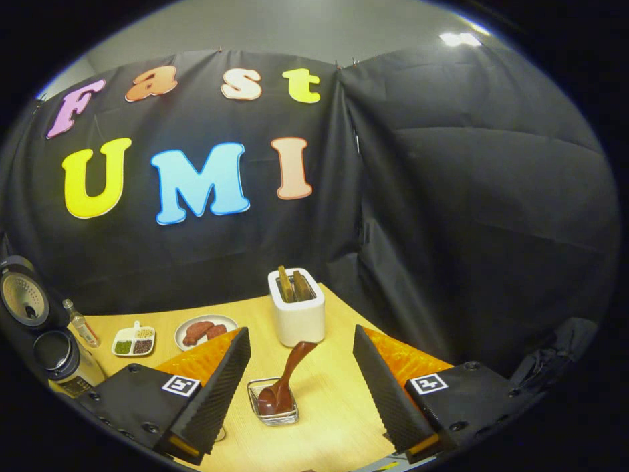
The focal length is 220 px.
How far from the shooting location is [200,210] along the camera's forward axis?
0.693m

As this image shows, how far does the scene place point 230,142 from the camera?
0.712 metres

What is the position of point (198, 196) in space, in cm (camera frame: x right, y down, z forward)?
(-41.3, -16.3, 68.1)

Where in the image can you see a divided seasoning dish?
[134,345]

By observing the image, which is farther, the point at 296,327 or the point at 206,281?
the point at 206,281

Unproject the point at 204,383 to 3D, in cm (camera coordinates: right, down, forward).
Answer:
(-4.8, 7.5, 6.4)

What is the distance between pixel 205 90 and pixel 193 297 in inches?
38.18

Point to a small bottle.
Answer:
(80, 328)

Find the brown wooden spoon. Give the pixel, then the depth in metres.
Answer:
[281,386], 0.265 metres

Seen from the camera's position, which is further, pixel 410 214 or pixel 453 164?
pixel 410 214

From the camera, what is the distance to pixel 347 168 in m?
1.005

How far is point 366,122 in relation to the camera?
3.026 ft

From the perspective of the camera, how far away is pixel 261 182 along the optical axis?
812mm

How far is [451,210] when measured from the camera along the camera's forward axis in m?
0.665

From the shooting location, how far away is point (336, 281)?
103.3 centimetres

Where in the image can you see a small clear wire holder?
(270, 420)

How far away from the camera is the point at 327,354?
0.454m

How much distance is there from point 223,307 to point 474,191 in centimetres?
99.0

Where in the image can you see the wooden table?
(339, 410)

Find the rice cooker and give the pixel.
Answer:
(51,355)

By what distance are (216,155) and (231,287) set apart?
59.0 cm

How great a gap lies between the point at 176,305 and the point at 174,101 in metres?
0.927

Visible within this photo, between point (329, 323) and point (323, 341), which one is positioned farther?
point (329, 323)
